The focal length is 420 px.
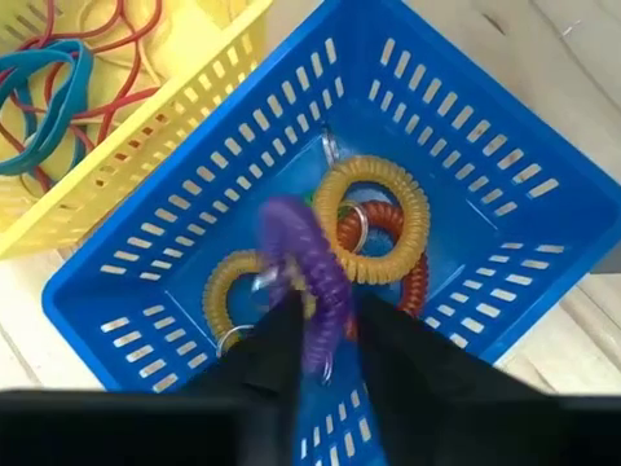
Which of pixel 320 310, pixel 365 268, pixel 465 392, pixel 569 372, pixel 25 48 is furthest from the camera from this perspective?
pixel 25 48

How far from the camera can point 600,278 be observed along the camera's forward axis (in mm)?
175

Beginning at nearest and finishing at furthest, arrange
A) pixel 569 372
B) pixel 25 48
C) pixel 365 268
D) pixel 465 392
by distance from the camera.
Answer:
pixel 465 392, pixel 365 268, pixel 569 372, pixel 25 48

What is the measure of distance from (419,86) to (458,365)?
0.361ft

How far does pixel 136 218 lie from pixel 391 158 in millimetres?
106

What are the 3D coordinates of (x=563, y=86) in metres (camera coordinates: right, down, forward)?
(0.108, -0.063, 0.184)

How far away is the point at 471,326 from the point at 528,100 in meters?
0.11

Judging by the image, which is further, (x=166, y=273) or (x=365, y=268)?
(x=166, y=273)

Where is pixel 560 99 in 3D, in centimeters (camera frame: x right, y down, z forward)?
(10.6, -5.7, 18.3)

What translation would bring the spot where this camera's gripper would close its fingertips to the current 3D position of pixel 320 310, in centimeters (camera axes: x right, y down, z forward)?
(-0.3, 0.3, 1.0)

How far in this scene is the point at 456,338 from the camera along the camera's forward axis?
140mm

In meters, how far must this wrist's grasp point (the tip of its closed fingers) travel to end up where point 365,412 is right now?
0.06

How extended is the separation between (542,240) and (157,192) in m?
0.13

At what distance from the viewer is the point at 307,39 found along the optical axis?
0.14m

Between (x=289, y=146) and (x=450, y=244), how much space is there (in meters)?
0.08

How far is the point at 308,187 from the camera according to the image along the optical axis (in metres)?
0.18

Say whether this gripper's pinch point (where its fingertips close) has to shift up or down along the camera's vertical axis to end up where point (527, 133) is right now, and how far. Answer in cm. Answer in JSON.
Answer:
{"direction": "up", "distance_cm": 4.9}

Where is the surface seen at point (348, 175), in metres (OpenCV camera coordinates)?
(0.015, -0.023, 0.168)

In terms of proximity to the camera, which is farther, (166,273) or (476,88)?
(166,273)

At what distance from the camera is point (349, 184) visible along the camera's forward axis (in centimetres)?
17.0

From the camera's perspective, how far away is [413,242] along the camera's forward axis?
0.522 feet

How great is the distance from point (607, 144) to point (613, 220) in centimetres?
7.7

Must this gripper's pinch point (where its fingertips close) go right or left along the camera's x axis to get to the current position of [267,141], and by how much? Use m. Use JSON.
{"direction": "left", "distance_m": 0.022}

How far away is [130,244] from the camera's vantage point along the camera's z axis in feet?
0.48

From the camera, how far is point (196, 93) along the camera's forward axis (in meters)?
0.15

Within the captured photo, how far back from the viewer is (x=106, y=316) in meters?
0.15

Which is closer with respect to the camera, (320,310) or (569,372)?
(320,310)
